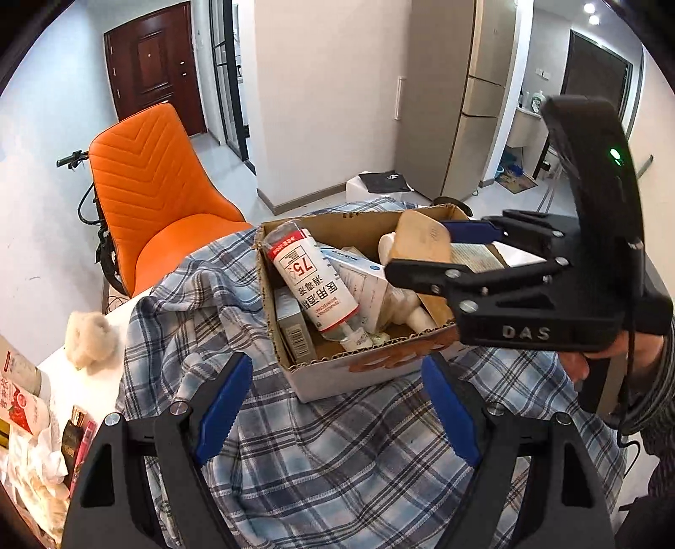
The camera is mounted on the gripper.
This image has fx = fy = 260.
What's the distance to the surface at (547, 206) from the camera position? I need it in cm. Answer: It's roughly 189.1 centimeters from the lens.
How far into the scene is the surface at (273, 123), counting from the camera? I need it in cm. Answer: That's 115.0 centimeters.
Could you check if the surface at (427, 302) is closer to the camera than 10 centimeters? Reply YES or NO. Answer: NO
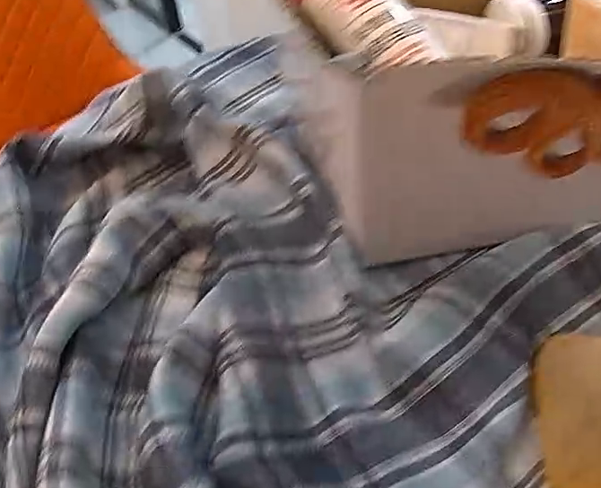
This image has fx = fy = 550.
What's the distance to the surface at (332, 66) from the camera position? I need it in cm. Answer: It's roughly 17.4 centimeters from the lens.
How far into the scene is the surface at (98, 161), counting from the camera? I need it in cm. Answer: That's 30.5 centimeters.
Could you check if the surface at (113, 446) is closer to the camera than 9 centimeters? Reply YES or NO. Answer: NO
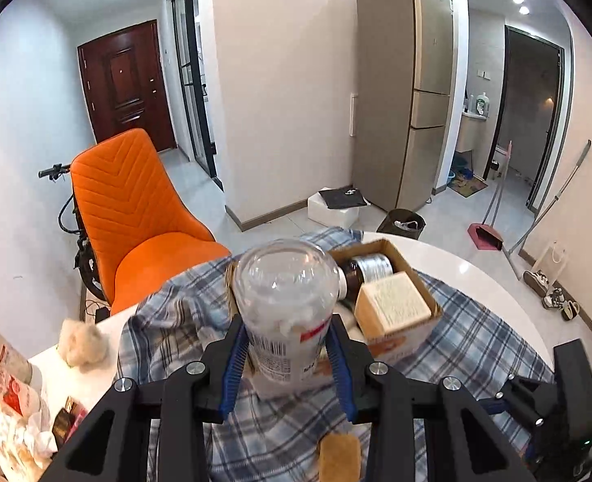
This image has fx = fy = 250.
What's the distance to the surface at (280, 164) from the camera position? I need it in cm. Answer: It's roughly 159.7 centimeters from the lens.
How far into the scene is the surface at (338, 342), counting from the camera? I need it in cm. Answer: That's 9.6 centimeters.
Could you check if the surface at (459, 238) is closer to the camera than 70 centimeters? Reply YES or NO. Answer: NO
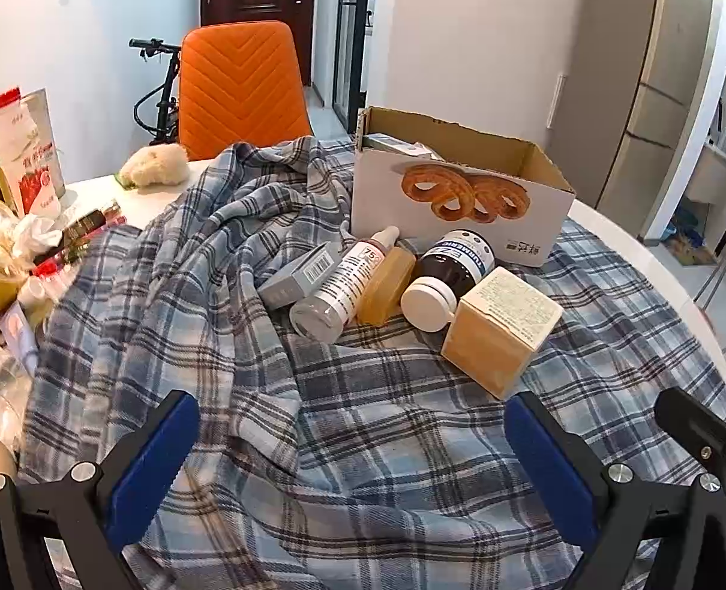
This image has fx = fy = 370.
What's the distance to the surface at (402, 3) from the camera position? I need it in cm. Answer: It's roughly 114.2 centimeters from the lens.
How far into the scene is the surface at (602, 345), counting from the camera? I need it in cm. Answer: That's 27.5 centimeters.
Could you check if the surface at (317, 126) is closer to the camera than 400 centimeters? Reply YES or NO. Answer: YES
